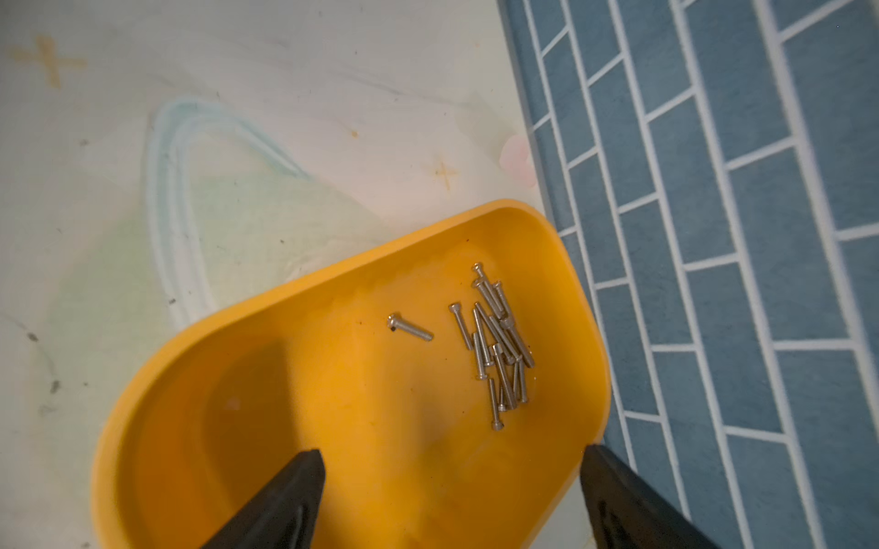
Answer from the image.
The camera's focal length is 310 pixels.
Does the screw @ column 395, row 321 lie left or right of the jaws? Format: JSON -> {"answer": "left"}
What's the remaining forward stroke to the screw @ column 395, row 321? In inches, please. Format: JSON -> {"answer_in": 4.7}
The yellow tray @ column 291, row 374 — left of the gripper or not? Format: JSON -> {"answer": true}
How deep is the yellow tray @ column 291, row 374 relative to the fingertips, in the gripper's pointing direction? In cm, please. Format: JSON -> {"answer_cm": 7.6}
